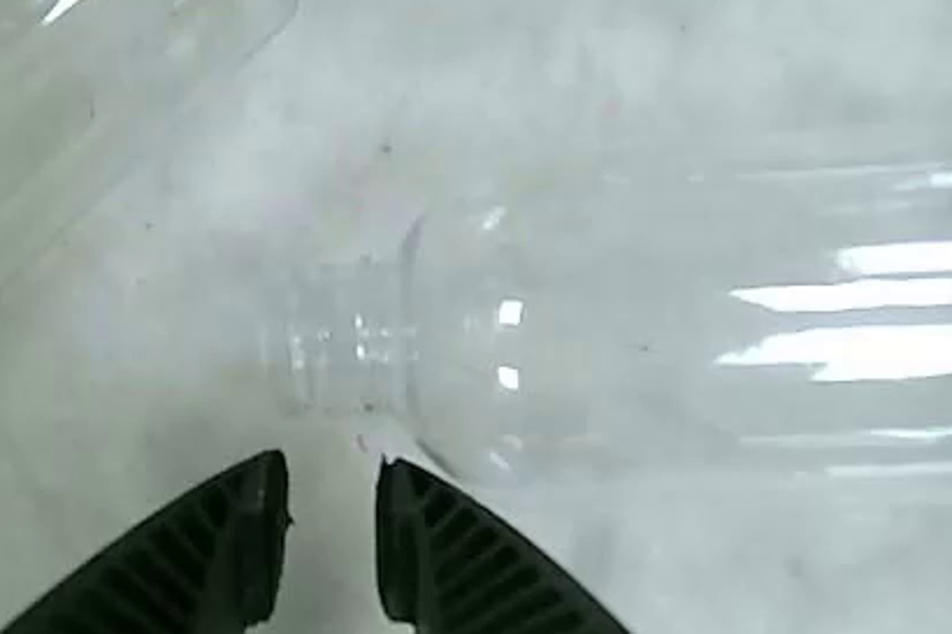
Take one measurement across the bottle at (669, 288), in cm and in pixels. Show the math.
Physical size ≈ 4.3 cm
Endpoints: (665, 176), (677, 471)
Apparent size = sqrt((677 - 665)^2 + (471 - 176)^2) = 295 px
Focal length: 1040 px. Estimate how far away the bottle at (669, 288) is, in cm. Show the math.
Depth = focal length * physical size / apparent size = 1040 * 4.3 / 295 = 15.2 cm
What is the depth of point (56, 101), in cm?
16.1
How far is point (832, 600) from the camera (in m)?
0.150
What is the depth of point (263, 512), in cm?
12.3
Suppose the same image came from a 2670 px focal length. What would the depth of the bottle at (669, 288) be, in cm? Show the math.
Depth = focal length * physical size / apparent size = 2670 * 4.3 / 295 = 38.9 cm
